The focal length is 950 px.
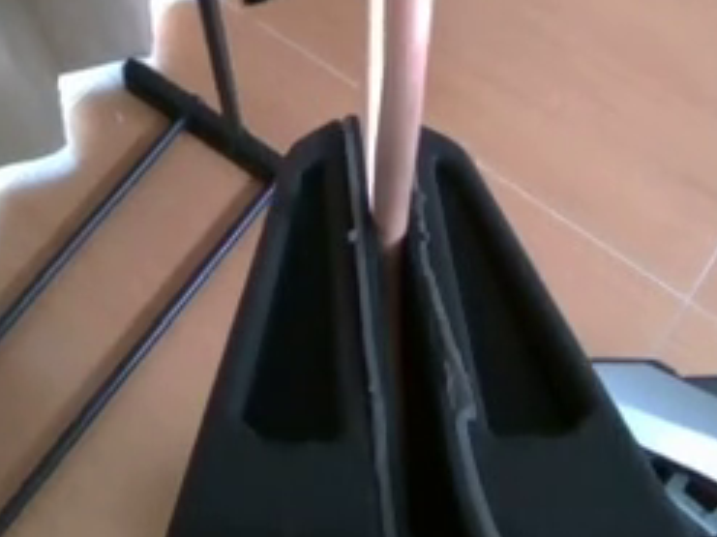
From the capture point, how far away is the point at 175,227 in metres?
1.228

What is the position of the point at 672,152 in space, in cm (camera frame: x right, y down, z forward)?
(41.0, -15.5, 125.7)

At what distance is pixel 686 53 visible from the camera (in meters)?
1.310

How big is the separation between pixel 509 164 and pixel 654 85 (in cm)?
23.6

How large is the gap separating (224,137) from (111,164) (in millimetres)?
161

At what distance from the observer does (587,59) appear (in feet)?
4.291

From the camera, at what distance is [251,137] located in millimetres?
1235

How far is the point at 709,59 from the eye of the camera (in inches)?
51.41

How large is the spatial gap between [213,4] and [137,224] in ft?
1.259

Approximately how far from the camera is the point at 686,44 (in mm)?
1313

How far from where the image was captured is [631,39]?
1.318 metres

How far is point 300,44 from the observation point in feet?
4.319

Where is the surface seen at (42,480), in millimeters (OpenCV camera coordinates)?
(-373, 248, 1110)

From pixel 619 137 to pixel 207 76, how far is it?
0.569 metres

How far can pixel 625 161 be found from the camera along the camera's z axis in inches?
49.37

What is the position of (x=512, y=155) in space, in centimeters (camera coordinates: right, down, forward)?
(20.2, -15.2, 125.7)
